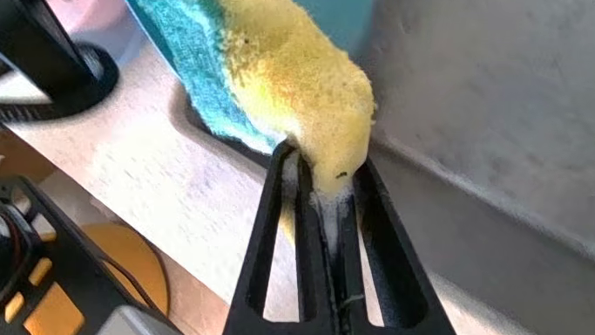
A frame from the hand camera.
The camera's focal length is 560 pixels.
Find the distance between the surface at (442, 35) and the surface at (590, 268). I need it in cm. ~24 centimetres
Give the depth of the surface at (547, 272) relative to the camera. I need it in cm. ~48 centimetres
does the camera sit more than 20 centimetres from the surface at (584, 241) Yes
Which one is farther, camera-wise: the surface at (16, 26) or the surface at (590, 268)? The surface at (590, 268)
